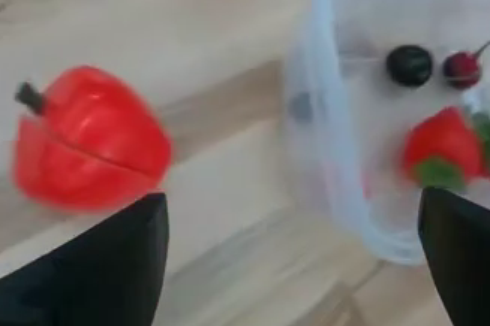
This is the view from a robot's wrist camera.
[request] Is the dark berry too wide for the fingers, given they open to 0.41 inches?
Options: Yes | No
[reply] Yes
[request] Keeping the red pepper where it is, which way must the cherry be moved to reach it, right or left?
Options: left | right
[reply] left
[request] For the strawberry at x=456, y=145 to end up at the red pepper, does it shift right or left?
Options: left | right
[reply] left
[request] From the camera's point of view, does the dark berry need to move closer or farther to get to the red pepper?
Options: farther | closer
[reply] closer
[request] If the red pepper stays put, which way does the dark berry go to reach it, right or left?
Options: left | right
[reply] left
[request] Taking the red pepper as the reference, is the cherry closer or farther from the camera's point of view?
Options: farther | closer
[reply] farther
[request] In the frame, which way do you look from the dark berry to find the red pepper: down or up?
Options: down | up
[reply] down
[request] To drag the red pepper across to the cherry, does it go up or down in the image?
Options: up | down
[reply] up
